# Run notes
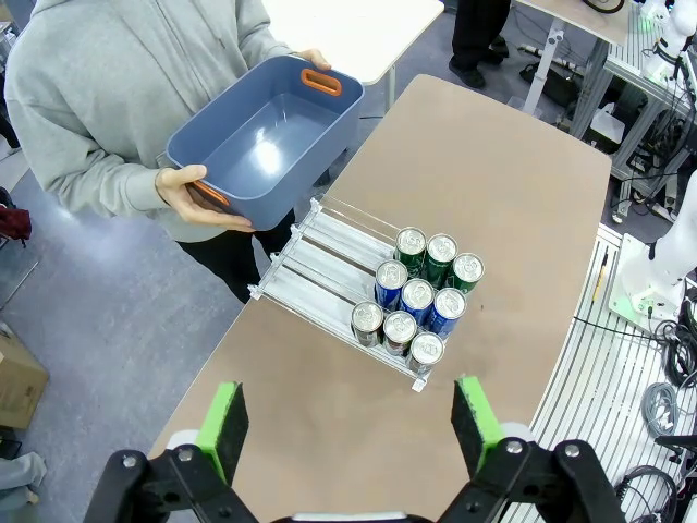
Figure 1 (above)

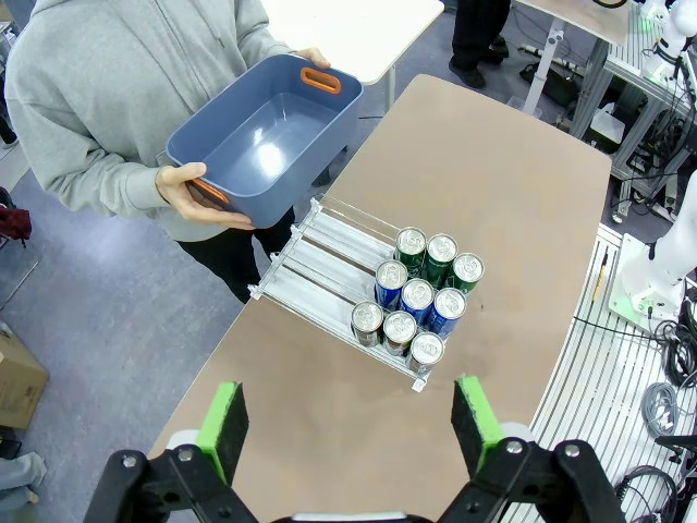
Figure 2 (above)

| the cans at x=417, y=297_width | 5.6 centimeters |
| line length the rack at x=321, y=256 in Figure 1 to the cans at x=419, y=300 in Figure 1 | 26.3 centimeters |
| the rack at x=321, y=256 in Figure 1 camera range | 79.3 centimeters |
